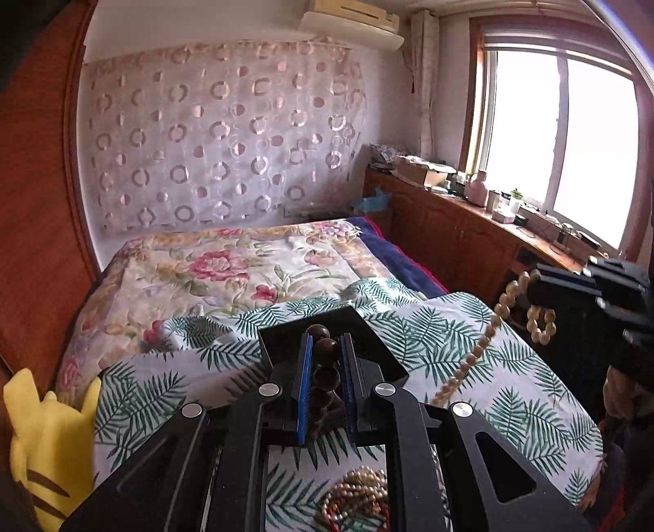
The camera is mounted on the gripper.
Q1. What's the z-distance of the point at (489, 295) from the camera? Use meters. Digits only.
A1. 1.3

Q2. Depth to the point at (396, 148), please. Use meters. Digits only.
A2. 2.0

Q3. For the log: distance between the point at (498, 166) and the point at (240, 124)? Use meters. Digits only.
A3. 2.0

